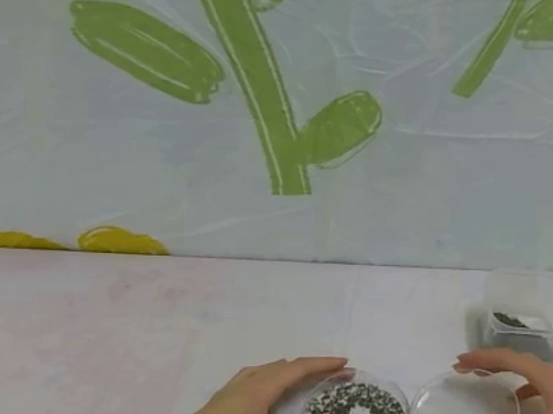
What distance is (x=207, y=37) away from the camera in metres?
0.54

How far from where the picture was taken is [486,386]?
1.747ft

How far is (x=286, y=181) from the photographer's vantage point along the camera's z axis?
0.62 m

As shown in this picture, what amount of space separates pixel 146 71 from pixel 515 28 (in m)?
0.30

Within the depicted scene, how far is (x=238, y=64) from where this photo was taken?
55.1 cm

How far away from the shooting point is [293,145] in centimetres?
59.3

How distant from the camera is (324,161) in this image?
1.964ft

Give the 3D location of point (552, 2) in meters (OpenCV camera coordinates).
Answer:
(0.211, -0.174, 0.461)

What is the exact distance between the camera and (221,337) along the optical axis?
61.7 centimetres

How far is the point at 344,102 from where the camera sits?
1.802ft

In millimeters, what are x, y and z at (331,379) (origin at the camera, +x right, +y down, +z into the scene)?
(48, 170, 552)

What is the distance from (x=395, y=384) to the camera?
0.55 meters

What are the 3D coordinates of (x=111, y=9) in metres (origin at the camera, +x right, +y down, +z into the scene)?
(-0.119, -0.161, 0.519)

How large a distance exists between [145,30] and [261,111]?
0.371ft
